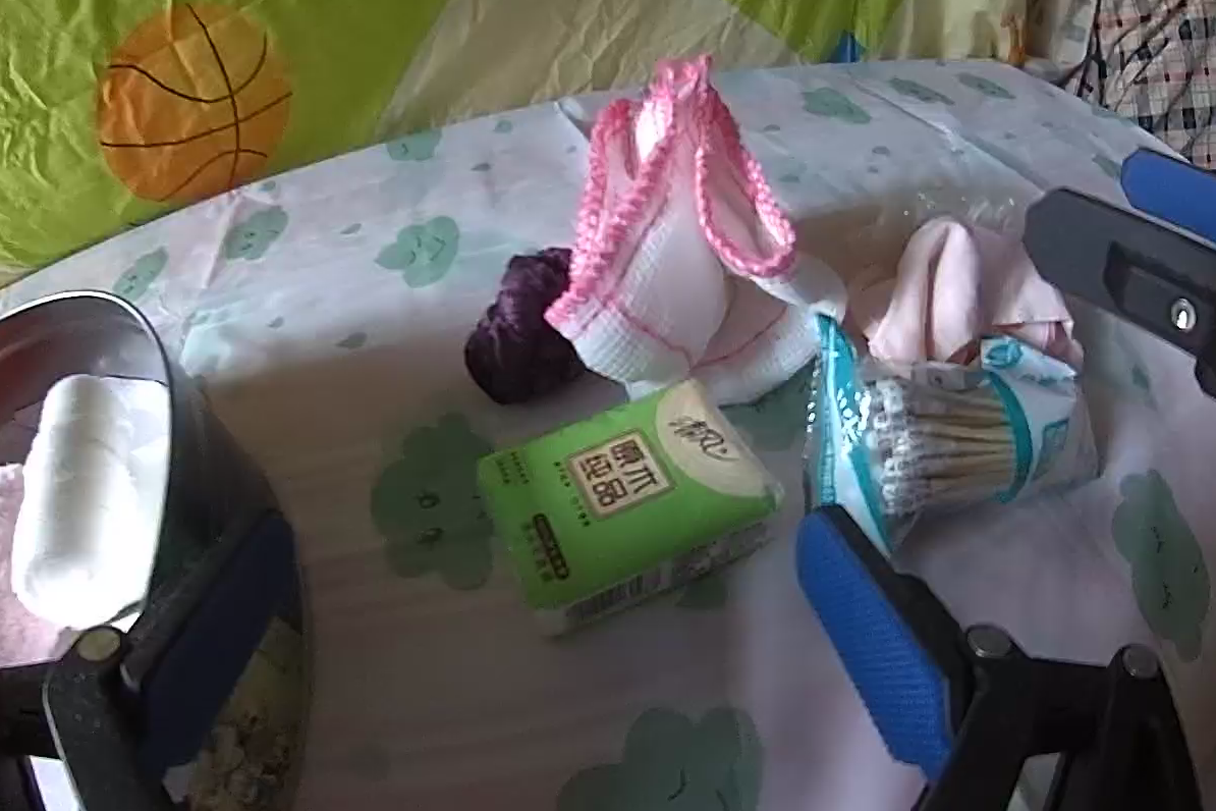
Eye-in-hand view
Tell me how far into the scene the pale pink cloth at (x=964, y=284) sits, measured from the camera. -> 16.3 centimeters
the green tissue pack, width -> 6.5 centimeters
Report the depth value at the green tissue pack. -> 14.6 centimeters
